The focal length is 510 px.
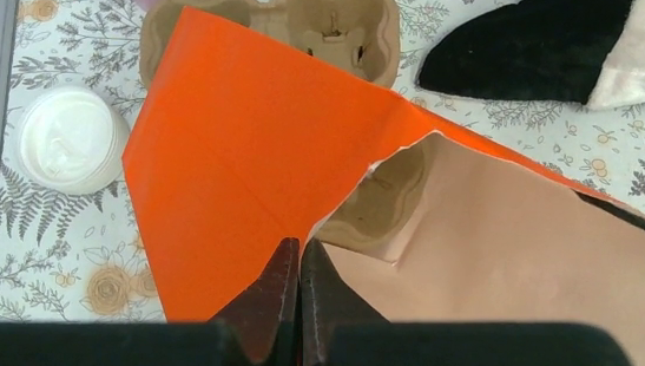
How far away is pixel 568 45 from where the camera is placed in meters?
0.38

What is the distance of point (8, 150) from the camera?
488 mm

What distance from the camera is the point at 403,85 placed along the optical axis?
0.47m

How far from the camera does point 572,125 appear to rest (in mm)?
454

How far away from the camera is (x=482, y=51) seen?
42.6 centimetres

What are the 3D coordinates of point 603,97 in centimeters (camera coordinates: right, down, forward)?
(23.1, -7.0, 41.9)

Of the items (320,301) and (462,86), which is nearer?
(320,301)

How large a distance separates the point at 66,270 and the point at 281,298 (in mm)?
434

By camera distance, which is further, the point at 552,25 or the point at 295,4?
the point at 295,4

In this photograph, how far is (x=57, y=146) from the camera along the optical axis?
44.3 cm

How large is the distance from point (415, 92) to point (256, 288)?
1.297ft

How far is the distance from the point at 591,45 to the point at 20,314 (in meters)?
0.53

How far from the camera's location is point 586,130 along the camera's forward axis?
0.45 meters

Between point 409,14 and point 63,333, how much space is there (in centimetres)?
49.5

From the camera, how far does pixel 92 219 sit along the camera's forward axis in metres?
0.47

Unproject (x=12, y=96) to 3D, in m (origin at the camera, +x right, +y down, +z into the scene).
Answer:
(-0.313, -0.087, 0.499)

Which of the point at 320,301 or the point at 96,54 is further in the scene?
the point at 96,54

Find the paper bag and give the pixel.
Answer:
(258, 144)
